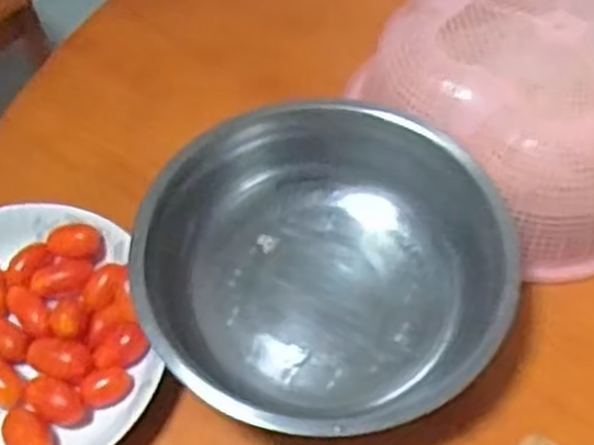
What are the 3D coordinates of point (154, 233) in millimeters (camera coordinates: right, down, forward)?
(-87, 7, 514)

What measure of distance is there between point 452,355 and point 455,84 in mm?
169

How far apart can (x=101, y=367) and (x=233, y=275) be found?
10.5cm

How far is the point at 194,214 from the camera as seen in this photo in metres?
0.543

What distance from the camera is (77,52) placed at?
64.5cm

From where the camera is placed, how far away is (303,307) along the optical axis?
0.557 metres

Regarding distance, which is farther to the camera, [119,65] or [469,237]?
[119,65]

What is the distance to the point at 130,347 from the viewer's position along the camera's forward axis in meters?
0.514

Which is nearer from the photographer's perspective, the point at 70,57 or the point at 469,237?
the point at 469,237

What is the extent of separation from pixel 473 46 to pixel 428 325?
7.10 inches

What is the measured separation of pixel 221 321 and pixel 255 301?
27 mm

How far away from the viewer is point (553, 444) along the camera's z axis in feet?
1.594

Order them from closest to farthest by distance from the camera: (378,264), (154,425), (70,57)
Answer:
(154,425) < (378,264) < (70,57)

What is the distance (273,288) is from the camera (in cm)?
56.2

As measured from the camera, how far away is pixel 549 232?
54.1 cm

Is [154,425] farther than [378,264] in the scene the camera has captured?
No

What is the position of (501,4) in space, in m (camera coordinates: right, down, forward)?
(0.134, -0.143, 0.569)

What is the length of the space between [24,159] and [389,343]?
290mm

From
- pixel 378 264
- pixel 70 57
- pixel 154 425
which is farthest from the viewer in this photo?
pixel 70 57

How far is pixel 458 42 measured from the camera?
556 mm

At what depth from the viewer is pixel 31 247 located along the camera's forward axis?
0.549m

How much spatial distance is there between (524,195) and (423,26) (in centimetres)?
13.3

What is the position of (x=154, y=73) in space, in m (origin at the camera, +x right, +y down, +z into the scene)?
(-0.111, -0.116, 0.654)
